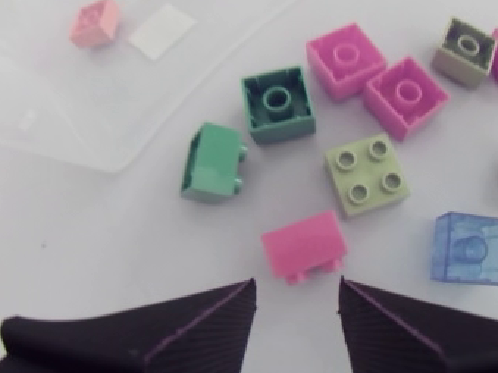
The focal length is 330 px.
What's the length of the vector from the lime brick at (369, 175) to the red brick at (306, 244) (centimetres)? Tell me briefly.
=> Straight line: 4.4 centimetres.
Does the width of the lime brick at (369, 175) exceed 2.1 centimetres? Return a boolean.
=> true
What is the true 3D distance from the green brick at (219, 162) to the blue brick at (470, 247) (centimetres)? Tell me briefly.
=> About 11.8 centimetres.
